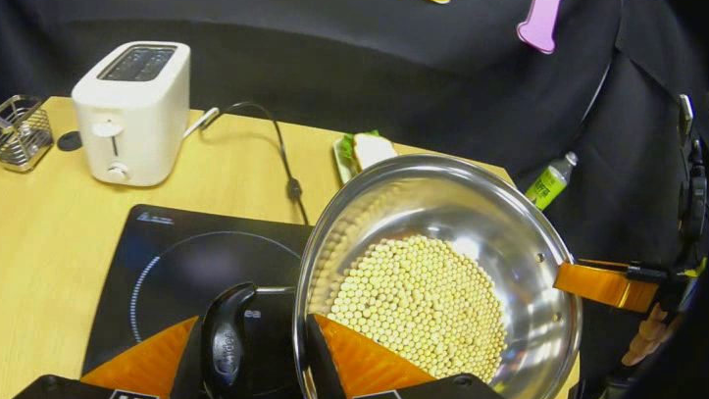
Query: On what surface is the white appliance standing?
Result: A light wooden tabletop
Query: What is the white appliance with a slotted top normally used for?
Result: It is normally used for toasting slices of bread.
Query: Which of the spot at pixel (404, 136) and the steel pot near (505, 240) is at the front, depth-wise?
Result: The steel pot near (505, 240) is nearer.
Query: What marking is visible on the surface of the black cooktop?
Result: A pale circular line is marked on the surface of the cooktop.
